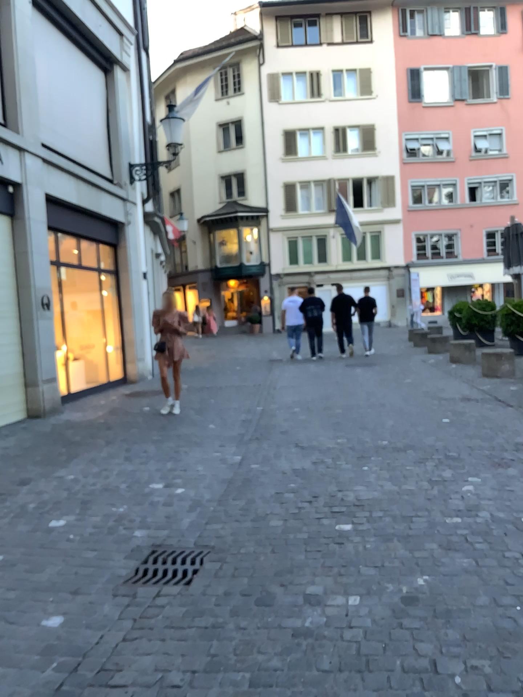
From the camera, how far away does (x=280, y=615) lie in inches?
99.0

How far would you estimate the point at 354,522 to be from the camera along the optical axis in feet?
11.6

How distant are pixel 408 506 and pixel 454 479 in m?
0.66

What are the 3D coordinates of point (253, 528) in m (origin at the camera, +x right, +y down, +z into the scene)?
(-0.04, 1.15, 3.58)

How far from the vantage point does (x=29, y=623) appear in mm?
2611

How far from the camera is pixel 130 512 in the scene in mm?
4012

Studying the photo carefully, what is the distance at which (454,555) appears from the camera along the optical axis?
299 centimetres

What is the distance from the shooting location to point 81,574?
3.09 meters

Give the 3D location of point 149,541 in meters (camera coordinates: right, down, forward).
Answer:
(-0.66, 1.20, 3.49)

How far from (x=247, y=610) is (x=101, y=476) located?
2.58 m

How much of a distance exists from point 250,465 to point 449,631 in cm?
275

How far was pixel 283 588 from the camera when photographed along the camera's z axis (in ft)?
9.07

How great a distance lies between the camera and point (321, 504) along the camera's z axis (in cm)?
391

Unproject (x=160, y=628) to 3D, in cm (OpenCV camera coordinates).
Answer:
(-42, 123, 249)

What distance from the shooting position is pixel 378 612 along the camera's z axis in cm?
247
